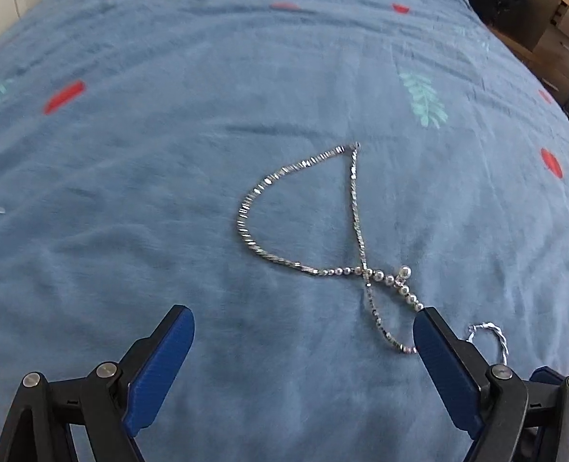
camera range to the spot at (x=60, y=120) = 186 millimetres
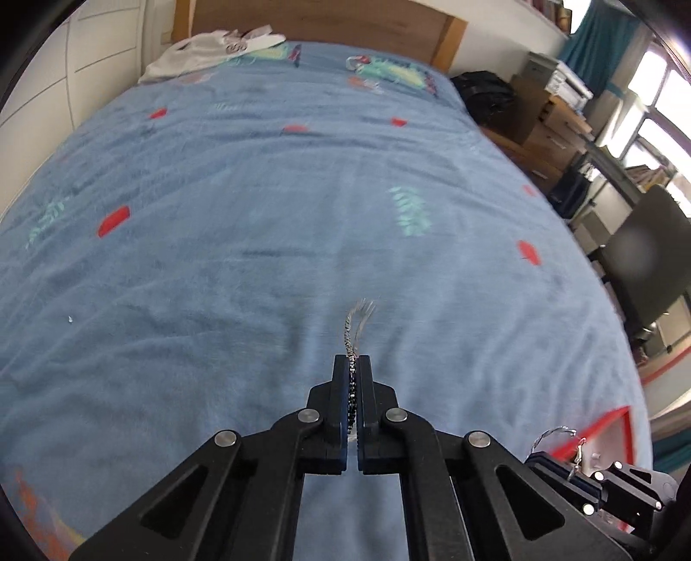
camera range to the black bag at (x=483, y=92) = 975 millimetres
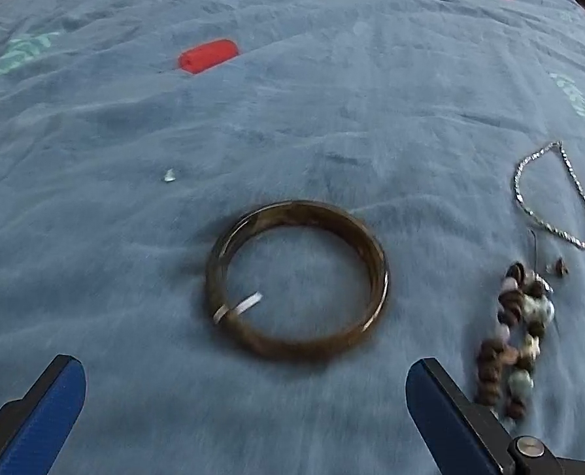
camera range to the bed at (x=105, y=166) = 192 millimetres
